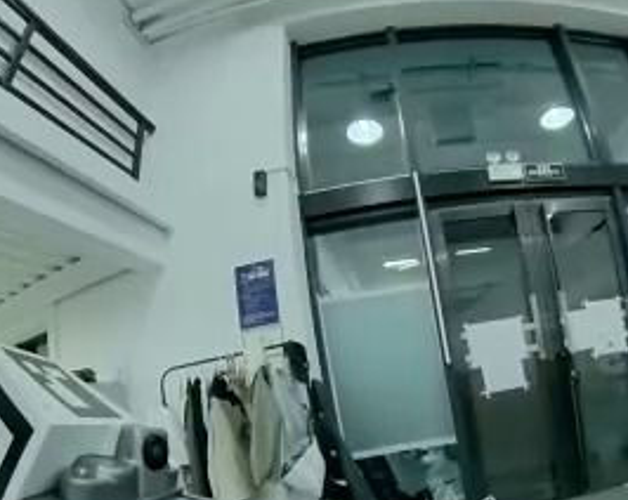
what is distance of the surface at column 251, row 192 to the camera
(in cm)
299.7 cm
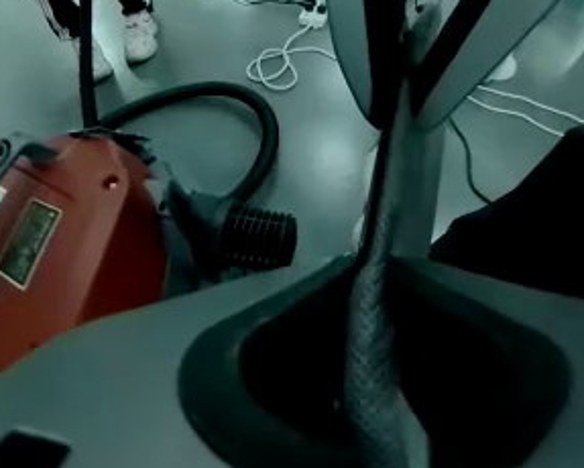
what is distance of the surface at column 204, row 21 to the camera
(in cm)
101.3 cm
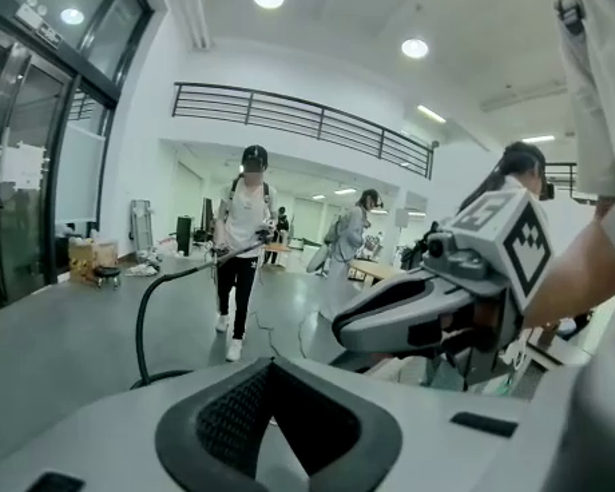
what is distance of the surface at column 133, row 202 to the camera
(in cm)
260.6 cm
